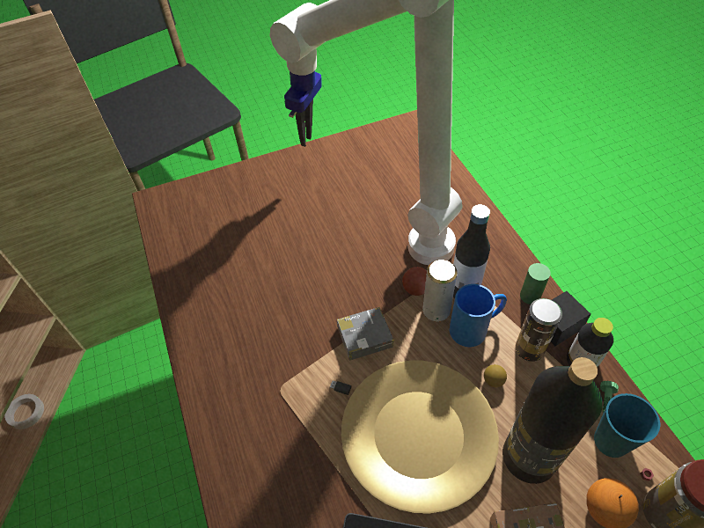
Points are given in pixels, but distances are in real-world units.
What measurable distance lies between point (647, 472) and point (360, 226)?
0.704 meters

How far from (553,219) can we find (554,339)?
4.049 ft

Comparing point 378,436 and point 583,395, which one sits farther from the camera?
point 378,436

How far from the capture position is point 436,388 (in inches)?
39.01

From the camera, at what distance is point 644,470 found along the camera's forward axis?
89.1 cm

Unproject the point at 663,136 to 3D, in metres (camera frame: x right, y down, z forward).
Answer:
(1.339, -0.547, 2.419)

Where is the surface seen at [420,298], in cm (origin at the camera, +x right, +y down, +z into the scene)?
(13.6, 6.9, 111.7)

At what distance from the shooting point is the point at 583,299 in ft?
6.336

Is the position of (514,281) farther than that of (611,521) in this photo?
Yes

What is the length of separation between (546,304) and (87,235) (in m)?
1.237

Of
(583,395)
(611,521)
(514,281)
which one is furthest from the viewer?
(514,281)

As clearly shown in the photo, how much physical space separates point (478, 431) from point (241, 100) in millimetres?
2181

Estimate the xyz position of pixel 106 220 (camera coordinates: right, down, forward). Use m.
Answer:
(-0.679, -0.121, 1.556)

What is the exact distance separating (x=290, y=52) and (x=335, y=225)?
1.270ft

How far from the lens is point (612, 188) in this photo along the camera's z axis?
2244mm

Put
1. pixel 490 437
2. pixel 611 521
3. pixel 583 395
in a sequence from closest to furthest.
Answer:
1. pixel 583 395
2. pixel 611 521
3. pixel 490 437

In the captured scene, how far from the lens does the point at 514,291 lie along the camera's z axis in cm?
112.1

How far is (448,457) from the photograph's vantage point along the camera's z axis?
921 millimetres

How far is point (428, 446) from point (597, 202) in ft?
5.295

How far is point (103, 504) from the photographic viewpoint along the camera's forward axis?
1580 mm

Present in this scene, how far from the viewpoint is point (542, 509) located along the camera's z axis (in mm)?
833

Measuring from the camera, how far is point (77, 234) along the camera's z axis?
1.542m

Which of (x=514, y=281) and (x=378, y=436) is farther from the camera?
(x=514, y=281)
